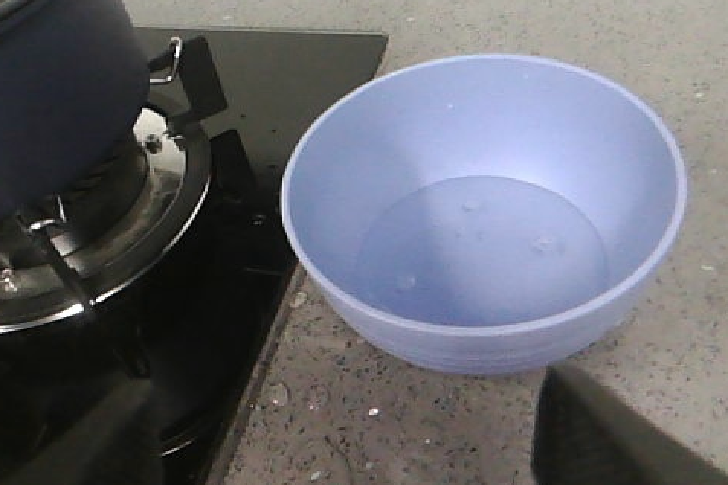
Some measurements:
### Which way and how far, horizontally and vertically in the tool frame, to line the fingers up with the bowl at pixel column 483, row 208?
Shift 64mm to the right and 44mm down.

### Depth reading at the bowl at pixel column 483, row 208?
The bowl sits about 347mm away.

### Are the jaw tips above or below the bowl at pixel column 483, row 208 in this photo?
The jaw tips appear below the bowl at pixel column 483, row 208 in the photo.

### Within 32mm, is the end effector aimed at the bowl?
no

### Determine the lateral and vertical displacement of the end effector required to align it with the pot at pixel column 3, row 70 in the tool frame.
Approximately 123mm to the left and 27mm up.

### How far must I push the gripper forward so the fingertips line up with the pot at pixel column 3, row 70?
The pot at pixel column 3, row 70 is 177mm ahead.

